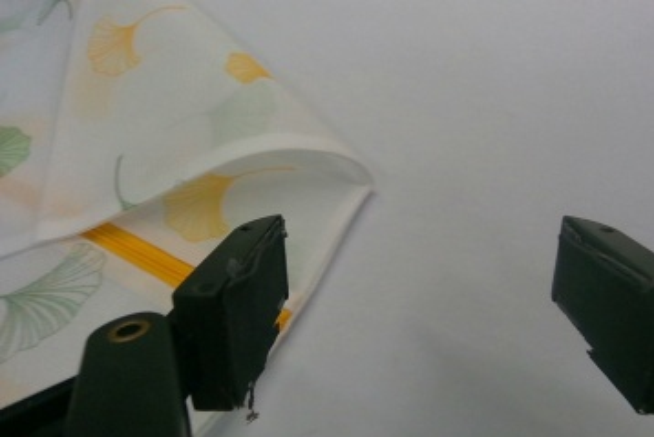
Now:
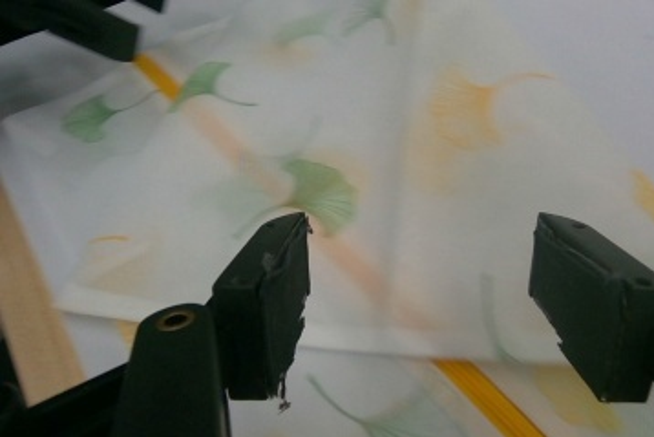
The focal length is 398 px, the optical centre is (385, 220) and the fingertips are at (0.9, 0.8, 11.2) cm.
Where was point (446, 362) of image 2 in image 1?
[92, 231]
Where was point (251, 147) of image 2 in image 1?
out of view
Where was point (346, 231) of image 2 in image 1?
[16, 169]
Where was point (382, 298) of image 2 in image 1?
[41, 206]
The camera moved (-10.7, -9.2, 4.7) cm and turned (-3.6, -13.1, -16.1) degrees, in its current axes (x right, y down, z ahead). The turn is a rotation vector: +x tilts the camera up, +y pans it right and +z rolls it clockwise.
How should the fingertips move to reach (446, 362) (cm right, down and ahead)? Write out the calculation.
In image 1: (92, 231)
Lens distortion: small
Without the rotation = (92, 231) rotated by (3.6, 13.1, 16.1) degrees = (222, 146)
Parallax in x = 222 - 446 = -224 px
Pixels from centre = 222 - 385 = -163 px
Depth = (focal length * move right - pixels from centre * move ahead) / parallax = (398 * (-10.7) - (-163) * 4.7) / (-224) = (-4258.6 - (-766.1)) / (-224) = -3492.5 / (-224) = 15.6 cm
Right of the camera = (x - centre x) * depth / focal length = (446 - 385) * 15.6 / 398 = 2.4 cm
Down from the camera = (y - centre y) * depth / focal length = (362 - 220) * 15.6 / 398 = 5.6 cm
From the fingertips = (right, down, depth) - fingertips = (2.4, 5.6, 15.6) - (0.9, 0.8, 11.2) = (1.5, 4.8, 4.4) cm
Between the fingers? no
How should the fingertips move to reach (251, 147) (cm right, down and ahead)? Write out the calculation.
In image 1: out of view, so can't triangulate
Depth ~ 23.2 cm
Right of the camera = (x - centre x) * depth / focal length = (251 - 385) * 23.2 / 398 = -7.8 cm
Down from the camera = (y - centre y) * depth / focal length = (147 - 220) * 23.2 / 398 = -4.3 cm
From the fingertips = (right, down, depth) - fingertips = (-7.8, -4.3, 23.2) - (0.9, 0.8, 11.2) = (-8.7, -5.1, 12.0) cm
Between the fingers? no
